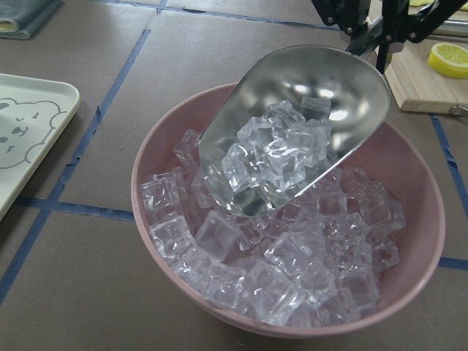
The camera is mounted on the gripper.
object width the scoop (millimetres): 94
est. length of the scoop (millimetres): 145
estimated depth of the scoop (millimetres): 254
